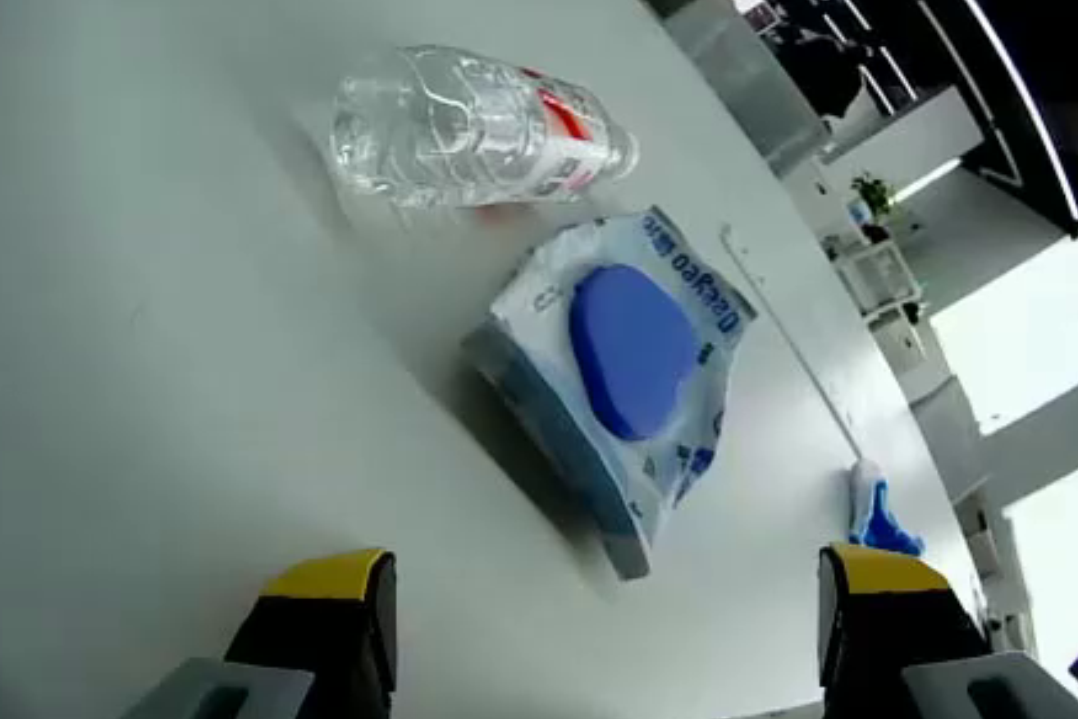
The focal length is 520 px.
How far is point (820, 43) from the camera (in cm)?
232.8
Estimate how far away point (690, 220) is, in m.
0.425
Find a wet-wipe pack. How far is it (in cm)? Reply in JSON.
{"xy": [540, 368], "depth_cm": 15.5}
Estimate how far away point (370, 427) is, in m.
0.137
